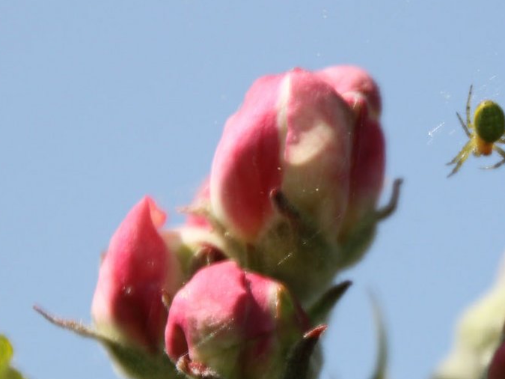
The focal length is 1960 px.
What's your best estimate of how long the cluster of pink buds located at <253, 232> is (centimetres)?
2.5 centimeters
The unopened apple blossom bud located at <302, 174> width (centimetres)?
1.2 centimeters
What's the camera's distance to the unopened apple blossom bud located at <302, 174> (centimetres)?
14.2 centimeters
